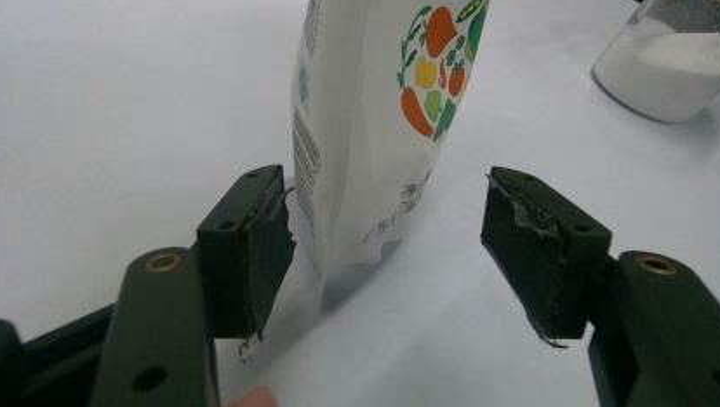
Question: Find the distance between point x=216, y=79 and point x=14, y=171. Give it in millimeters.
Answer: 88 mm

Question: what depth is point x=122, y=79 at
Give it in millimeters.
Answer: 165 mm

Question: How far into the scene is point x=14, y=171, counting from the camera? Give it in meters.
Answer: 0.12 m

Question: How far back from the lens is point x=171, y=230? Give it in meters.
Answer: 0.12 m

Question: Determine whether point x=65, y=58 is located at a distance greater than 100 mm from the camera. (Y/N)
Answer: Y

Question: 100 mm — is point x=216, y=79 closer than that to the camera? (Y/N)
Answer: N

